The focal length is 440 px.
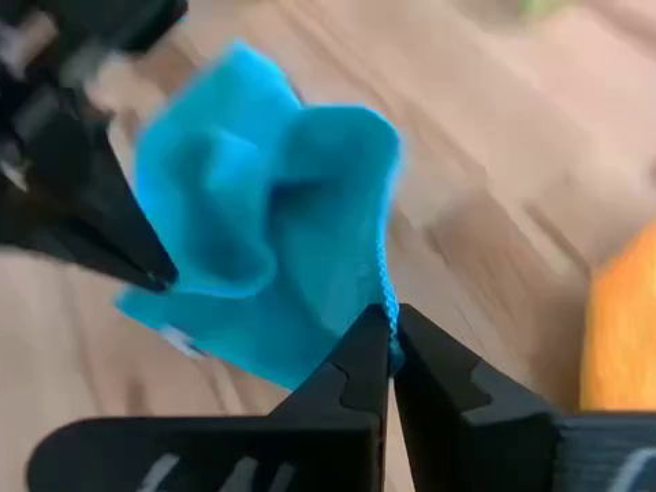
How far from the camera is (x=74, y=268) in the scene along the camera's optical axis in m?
0.337

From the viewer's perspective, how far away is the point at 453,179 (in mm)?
224

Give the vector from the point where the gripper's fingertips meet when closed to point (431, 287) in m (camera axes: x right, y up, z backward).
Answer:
(0.034, -0.001, -0.105)

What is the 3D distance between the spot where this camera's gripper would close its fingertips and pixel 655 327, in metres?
0.108

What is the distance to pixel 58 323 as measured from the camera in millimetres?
328

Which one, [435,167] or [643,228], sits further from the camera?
[435,167]

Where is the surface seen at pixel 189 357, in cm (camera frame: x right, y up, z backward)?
(-8.2, -6.6, -26.7)

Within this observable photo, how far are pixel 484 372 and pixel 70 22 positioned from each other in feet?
0.534

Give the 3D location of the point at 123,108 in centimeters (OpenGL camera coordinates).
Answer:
(-16.5, 11.2, -36.8)

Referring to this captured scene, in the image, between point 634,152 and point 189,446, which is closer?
point 189,446

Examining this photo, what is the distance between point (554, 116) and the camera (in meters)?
0.209

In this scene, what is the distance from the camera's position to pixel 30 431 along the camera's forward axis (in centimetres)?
30.9

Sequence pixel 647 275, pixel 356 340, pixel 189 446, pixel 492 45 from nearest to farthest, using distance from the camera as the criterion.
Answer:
pixel 189 446, pixel 356 340, pixel 647 275, pixel 492 45

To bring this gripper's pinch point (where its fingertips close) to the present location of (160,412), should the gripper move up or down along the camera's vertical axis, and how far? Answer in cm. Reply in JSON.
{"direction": "down", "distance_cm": 7.9}

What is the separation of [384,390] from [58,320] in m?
0.334

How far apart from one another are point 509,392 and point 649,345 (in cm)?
12.3

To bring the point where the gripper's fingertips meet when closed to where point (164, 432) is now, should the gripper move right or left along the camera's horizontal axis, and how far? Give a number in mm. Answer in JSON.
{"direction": "left", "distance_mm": 29}

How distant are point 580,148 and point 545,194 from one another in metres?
0.027

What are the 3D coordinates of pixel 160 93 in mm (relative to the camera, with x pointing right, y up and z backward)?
(-130, 119, -352)

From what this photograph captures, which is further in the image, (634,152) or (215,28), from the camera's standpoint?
(215,28)

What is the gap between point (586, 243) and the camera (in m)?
0.187

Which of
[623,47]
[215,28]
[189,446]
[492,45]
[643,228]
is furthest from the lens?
[215,28]

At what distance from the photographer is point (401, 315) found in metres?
0.096

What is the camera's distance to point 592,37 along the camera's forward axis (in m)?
0.212

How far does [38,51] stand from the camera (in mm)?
149

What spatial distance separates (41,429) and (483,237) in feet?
1.019

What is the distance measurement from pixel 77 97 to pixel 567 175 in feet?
0.668
